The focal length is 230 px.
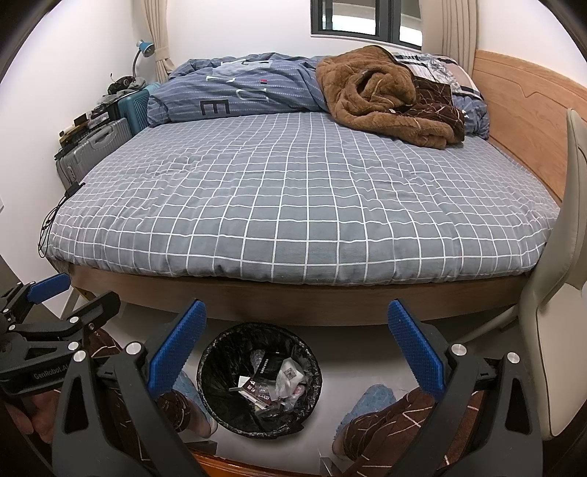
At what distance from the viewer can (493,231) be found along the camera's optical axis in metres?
0.350

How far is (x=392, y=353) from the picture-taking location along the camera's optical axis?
2.207 ft

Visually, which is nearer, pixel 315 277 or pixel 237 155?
pixel 315 277

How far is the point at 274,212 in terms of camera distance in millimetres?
389

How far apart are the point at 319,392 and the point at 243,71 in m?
1.324

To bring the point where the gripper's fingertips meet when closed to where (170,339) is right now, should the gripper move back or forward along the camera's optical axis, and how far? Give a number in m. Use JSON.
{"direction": "back", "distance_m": 0.053}

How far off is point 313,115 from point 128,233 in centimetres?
89.7

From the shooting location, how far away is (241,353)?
544mm

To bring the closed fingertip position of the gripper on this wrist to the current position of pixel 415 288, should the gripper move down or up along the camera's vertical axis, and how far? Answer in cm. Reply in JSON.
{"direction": "down", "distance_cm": 5.8}

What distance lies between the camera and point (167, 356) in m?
0.070

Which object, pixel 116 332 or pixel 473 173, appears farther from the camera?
pixel 116 332

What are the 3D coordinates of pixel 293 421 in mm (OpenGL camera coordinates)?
(-11, -366, -349)

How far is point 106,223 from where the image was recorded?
381mm

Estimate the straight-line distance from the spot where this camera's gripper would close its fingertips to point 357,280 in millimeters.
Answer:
244

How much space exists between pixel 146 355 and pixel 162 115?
4.379ft

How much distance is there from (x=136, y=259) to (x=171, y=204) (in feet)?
0.440

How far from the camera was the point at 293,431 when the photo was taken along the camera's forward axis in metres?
0.339

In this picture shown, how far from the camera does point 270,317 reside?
491mm

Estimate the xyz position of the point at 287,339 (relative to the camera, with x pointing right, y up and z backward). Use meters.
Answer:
(-0.029, -0.242, -0.509)

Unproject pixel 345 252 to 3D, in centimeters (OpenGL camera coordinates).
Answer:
(7.2, -2.0, -35.0)

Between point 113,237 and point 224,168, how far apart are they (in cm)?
31.8

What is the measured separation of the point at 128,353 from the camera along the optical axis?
60 millimetres

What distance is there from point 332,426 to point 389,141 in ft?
3.120

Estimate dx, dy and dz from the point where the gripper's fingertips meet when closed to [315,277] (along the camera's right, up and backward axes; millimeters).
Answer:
(24, -23, -222)

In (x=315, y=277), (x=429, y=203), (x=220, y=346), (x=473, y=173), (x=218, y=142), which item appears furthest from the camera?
(x=218, y=142)

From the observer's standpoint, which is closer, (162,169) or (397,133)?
(162,169)

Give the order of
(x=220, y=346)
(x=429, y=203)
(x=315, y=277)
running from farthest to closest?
(x=220, y=346), (x=429, y=203), (x=315, y=277)
